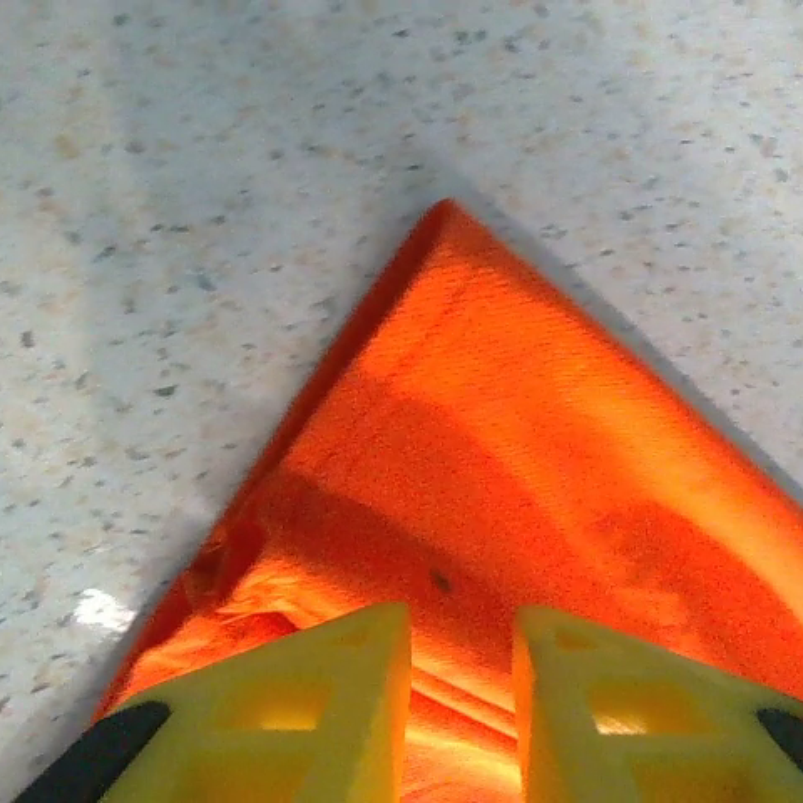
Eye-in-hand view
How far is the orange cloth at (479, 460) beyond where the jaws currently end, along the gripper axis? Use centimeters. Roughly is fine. 8 centimetres
